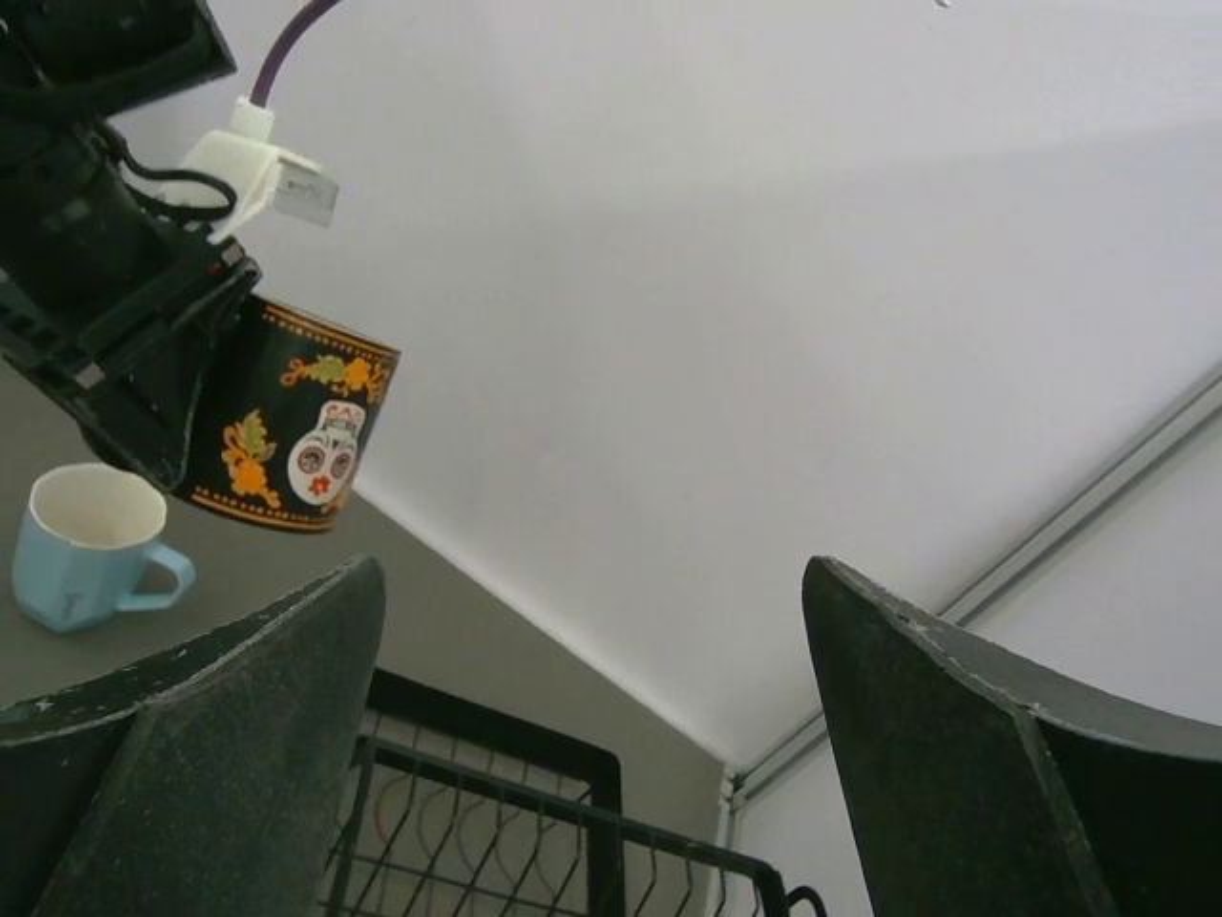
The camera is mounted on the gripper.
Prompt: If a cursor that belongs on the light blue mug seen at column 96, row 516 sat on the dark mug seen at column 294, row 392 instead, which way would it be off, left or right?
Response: right

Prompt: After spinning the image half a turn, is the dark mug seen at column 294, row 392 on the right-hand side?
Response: yes

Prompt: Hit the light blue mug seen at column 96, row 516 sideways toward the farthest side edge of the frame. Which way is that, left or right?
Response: right

